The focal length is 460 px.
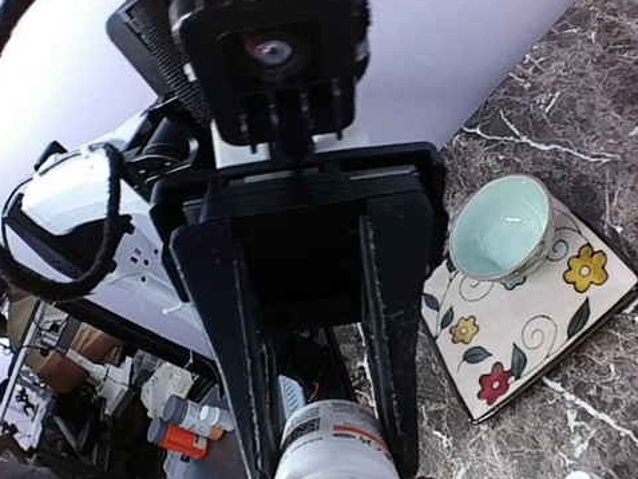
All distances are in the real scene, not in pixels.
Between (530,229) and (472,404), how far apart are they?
7.18 inches

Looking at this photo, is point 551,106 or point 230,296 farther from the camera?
point 551,106

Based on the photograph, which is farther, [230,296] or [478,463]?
[478,463]

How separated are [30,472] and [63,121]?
8.389 feet

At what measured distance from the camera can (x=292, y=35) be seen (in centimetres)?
8.6

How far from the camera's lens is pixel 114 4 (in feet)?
1.803

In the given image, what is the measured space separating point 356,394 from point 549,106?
0.460m

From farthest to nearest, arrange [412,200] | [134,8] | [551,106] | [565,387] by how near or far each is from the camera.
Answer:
[551,106] → [565,387] → [134,8] → [412,200]

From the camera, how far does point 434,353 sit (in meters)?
0.497

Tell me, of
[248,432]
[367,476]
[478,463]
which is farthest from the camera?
[478,463]

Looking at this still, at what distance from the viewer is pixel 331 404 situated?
0.121 metres

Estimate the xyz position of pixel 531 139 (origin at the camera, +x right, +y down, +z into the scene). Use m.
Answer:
(0.274, -0.133, 0.544)

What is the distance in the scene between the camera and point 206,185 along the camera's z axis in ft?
0.492

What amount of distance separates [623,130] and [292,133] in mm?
480

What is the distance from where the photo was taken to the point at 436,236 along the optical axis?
0.150m

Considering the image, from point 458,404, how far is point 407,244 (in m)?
0.369

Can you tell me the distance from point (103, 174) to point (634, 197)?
0.469 metres

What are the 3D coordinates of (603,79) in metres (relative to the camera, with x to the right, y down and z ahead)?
(0.361, -0.211, 0.486)

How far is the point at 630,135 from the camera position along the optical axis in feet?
1.370

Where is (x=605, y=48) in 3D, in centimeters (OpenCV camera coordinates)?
(38.5, -26.8, 50.6)

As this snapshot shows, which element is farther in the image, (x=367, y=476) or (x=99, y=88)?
(x=99, y=88)

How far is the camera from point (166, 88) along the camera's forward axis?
0.211 metres

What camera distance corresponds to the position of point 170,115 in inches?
9.17
